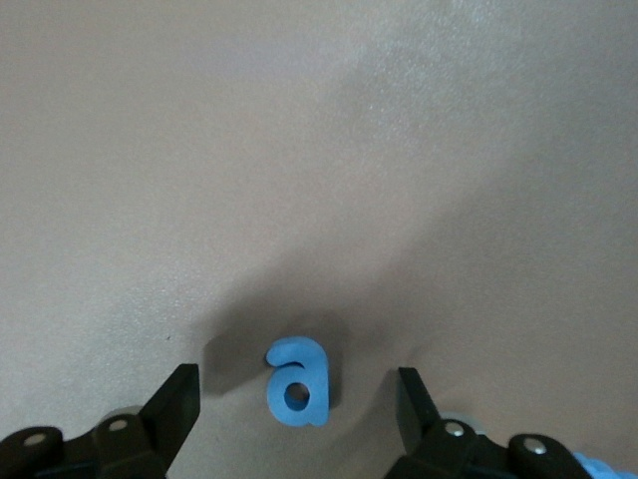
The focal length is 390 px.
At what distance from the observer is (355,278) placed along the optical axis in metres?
0.15

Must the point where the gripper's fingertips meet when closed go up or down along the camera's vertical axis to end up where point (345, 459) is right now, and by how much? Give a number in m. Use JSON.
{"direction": "down", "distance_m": 0.026}

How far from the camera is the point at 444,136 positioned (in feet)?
0.47

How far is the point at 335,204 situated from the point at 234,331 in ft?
0.21

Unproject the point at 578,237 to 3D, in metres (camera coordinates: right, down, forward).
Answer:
(0.096, -0.003, 0.144)

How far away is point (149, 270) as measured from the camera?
6.05 inches

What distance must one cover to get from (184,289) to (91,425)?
7.2 cm

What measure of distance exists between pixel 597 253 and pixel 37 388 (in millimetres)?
231

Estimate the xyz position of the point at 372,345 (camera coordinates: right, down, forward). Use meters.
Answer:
(0.020, 0.040, 0.151)

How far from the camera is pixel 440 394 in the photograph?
0.15m

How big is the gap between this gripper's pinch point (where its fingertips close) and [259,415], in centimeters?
1.9

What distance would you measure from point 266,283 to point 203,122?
67 millimetres

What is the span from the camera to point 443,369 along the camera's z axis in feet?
0.49

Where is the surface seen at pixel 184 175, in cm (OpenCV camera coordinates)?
(-5.3, -2.7, 14.9)

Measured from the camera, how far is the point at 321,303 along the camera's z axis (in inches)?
5.95

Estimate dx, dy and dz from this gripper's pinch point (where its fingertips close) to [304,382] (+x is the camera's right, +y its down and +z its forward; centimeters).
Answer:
(0.4, -0.9, -1.7)

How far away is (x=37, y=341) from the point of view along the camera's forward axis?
0.16 meters

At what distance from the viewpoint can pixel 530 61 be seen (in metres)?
0.14

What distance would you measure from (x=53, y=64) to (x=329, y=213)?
4.78 inches

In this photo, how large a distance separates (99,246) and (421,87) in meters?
0.14

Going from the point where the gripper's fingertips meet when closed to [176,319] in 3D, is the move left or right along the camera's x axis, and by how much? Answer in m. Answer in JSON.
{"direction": "left", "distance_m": 0.048}

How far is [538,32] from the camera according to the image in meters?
0.14
